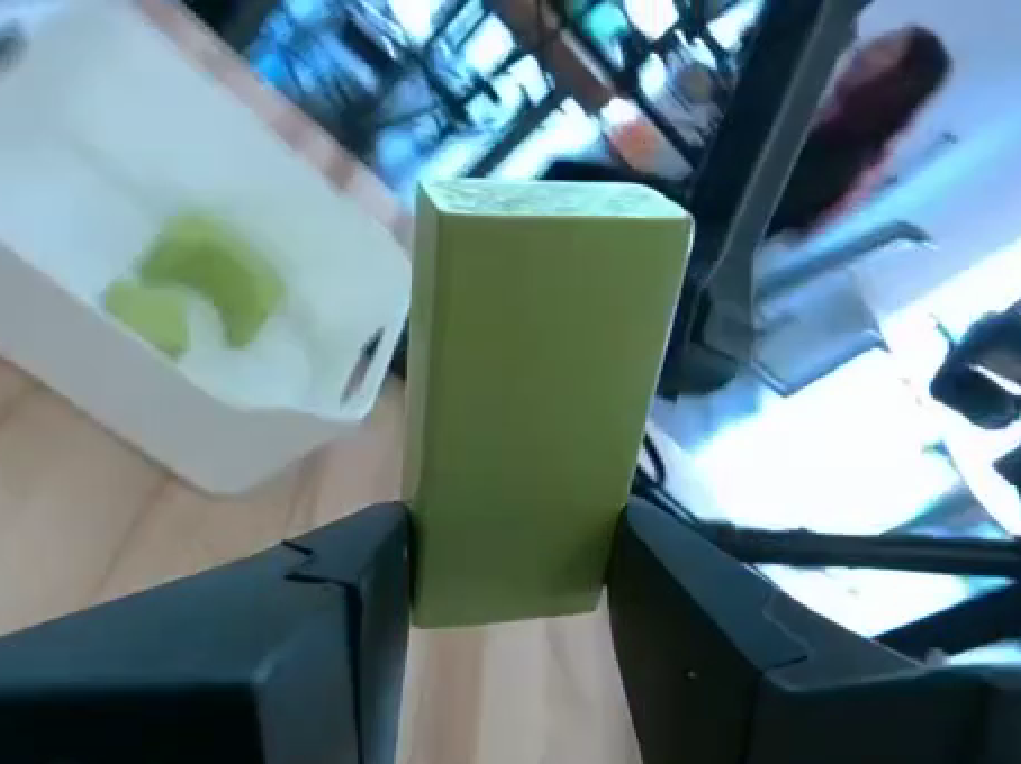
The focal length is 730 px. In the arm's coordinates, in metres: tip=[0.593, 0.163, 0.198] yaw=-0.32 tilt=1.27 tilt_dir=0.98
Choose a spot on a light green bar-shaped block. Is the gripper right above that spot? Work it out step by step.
Light green bar-shaped block: at (538, 398)
Spot straight below the gripper: (503, 539)
Gap right in the picture ≈ -0.017 m, ignoring height (the point only appears right of the landing spot because of the viewpoint)
Gap up in the picture ≈ 0.000 m
Picture right, in the arm's axes = (cos(yaw), sin(yaw)) = (cos(-0.32), sin(-0.32)) = (0.949, -0.315)
Picture up, in the arm's axes = (-sin(yaw), cos(yaw)) = (0.315, 0.949)
Move = gap right × picture right + gap up × picture up = -0.017 × (0.949, -0.315) + 0.000 × (0.315, 0.949) = (-0.016, 0.005) m
New position = tip + move = (0.593, 0.163) + (-0.016, 0.005) = (0.577, 0.168) m
Distance to move = √((-0.016)² + 0.005²) = 0.017 m
Lined up (within 0.02 m)? 0.017 < 0.02, so yes
